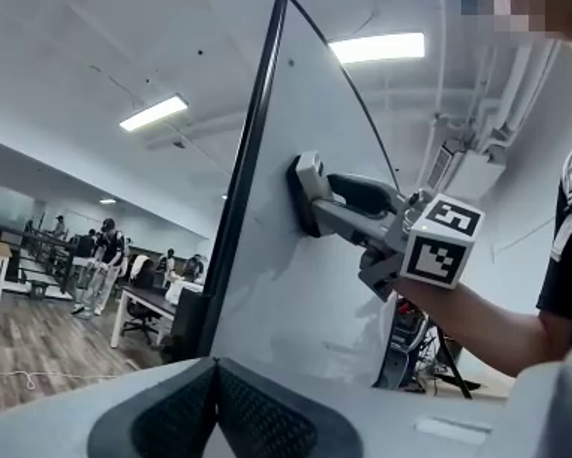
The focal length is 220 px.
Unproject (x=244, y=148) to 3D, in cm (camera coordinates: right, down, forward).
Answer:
(-4.5, -9.6, 26.1)

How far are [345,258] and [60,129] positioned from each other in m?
4.499

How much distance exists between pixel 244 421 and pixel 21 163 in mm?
4948

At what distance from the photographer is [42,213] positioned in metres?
2.682

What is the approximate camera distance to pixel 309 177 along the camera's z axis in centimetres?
30.4

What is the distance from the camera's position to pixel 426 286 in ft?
0.847

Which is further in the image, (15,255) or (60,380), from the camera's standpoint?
(15,255)

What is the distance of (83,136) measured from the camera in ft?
9.071

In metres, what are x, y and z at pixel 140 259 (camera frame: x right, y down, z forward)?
(-2.038, 0.416, 2.714)

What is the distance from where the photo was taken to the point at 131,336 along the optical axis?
2.489 m

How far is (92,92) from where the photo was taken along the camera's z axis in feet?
7.939

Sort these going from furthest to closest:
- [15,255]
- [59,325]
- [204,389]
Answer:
[15,255] → [59,325] → [204,389]

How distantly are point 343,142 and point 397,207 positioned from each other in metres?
0.279

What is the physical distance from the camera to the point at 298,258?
35.2 centimetres

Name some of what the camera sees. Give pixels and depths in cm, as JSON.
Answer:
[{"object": "eraser", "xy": [307, 192], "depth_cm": 31.3}]

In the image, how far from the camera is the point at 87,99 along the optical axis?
8.147ft

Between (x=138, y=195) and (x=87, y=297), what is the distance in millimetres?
2216

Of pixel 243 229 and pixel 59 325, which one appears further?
pixel 59 325
